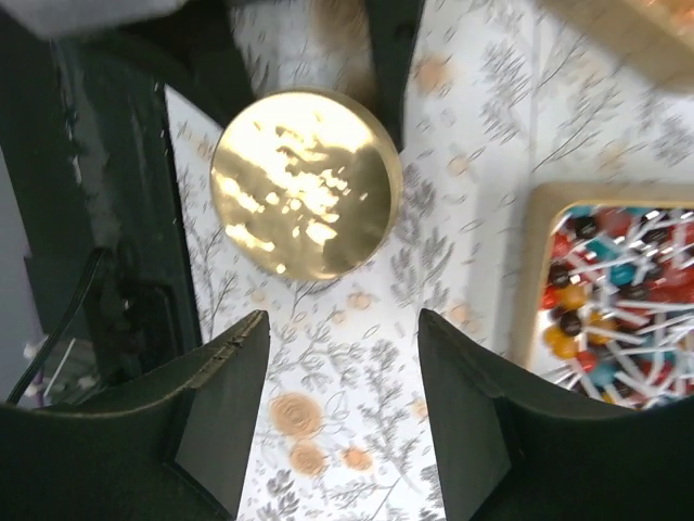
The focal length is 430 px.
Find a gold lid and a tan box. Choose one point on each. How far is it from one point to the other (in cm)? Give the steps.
Gold lid: pixel (307, 170), depth: about 17.7 cm
Tan box: pixel (553, 198), depth: about 19.6 cm
Offset in the image plane: about 11.2 cm
Depth offset = 19.6 - 17.7 = 1.9 cm
Distance = sqrt(offset in the image plane^2 + depth offset^2) = sqrt(11.2^2 + 1.9^2) = 11.4 cm
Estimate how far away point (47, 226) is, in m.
0.292
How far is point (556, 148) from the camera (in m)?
0.219
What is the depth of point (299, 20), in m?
0.221
